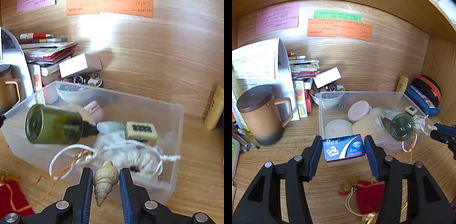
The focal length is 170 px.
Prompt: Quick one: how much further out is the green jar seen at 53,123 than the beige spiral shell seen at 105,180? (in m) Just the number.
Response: 0.041

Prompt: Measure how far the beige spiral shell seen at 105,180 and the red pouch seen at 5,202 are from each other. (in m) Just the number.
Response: 0.158

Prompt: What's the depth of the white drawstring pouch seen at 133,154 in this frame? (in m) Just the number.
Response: 0.157

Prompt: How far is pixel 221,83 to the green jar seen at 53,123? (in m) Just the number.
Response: 0.333

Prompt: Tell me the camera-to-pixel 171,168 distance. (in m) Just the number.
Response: 0.150

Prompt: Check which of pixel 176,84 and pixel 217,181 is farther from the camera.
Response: pixel 176,84

